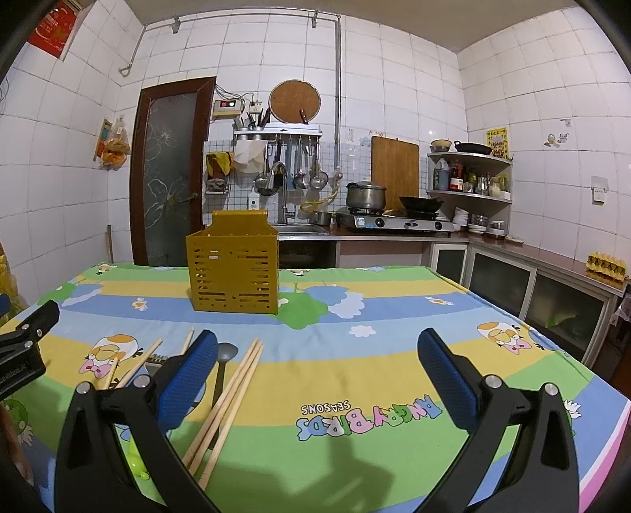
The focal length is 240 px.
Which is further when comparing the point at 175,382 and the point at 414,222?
the point at 414,222

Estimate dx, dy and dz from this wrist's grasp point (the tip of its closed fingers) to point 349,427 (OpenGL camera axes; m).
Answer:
(0.028, -0.114, -0.049)

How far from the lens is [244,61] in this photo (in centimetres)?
131.8

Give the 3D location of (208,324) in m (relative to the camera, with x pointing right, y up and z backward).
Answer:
(-0.168, -0.101, -0.340)

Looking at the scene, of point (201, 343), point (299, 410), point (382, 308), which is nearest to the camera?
point (201, 343)

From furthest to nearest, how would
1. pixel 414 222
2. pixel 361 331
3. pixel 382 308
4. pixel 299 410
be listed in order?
pixel 414 222, pixel 382 308, pixel 361 331, pixel 299 410

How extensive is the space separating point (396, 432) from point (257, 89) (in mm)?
1917

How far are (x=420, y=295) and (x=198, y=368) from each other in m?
0.485

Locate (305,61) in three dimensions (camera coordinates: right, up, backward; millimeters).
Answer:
(-90, 1516, -1410)

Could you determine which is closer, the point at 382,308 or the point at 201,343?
the point at 201,343

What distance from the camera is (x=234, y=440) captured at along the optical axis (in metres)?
0.154

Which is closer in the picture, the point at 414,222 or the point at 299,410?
the point at 299,410

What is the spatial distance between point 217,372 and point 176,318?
0.524 feet

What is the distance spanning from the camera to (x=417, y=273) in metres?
0.634

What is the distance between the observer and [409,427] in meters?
0.171

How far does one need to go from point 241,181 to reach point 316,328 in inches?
56.55

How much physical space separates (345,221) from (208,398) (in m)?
1.301

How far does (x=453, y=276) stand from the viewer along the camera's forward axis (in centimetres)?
140.4

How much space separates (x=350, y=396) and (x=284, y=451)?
0.092 meters

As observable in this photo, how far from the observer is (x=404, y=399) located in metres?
0.209

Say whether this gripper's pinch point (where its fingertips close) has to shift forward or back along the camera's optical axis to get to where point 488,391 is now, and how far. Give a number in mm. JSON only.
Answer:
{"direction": "back", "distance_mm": 74}

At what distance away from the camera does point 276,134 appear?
4.763 feet

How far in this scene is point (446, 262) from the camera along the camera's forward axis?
1362mm

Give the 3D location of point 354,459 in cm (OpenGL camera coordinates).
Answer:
(3.0, -16.0, -14.3)

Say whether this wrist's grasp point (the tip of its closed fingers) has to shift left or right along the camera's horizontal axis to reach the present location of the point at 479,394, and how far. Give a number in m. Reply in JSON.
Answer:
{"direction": "right", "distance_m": 0.052}

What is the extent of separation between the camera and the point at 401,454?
0.143m

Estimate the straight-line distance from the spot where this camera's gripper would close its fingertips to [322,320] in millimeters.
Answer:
256
